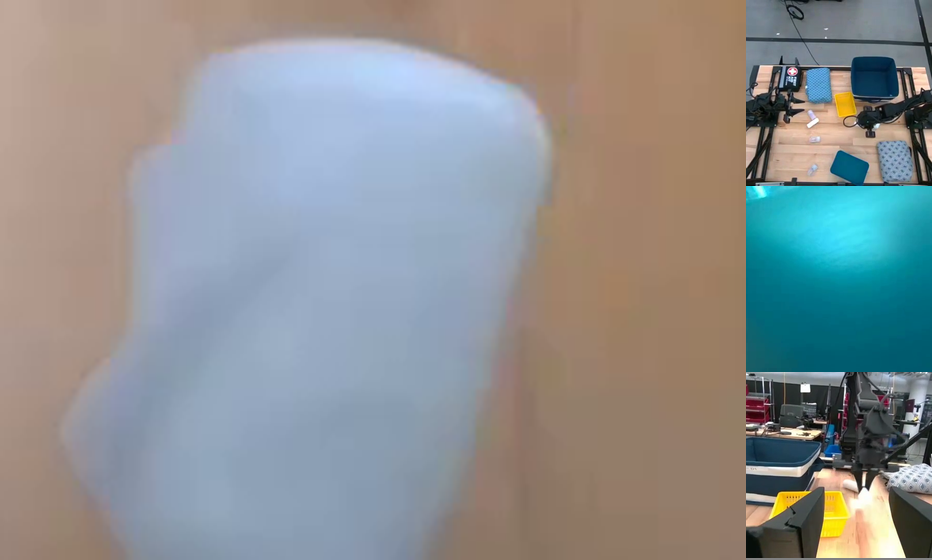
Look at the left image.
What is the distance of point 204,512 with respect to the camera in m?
0.10

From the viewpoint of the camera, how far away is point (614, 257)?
0.15 meters

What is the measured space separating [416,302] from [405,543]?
0.02 metres

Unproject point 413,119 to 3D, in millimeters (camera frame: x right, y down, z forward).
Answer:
(3, -13, 109)

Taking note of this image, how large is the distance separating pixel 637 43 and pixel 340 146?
0.06 m

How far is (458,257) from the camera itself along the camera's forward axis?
110mm

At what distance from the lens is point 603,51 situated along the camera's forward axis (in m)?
0.16

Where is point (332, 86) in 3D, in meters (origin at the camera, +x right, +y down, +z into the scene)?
(-0.004, -0.016, 0.109)

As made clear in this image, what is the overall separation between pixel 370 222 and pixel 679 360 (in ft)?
0.20

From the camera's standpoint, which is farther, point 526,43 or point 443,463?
point 526,43

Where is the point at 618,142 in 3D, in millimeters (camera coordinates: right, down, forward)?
(28, -16, 156)

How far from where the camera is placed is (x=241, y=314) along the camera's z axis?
0.345 ft

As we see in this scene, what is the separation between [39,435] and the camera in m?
0.14

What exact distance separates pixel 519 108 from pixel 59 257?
0.06m

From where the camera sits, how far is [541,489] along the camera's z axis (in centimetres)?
14.7

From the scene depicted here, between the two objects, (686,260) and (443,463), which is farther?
(686,260)

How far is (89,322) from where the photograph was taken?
14.1cm

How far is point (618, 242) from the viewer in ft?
0.51

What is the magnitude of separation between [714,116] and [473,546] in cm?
5.9

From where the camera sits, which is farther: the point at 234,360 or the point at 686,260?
the point at 686,260
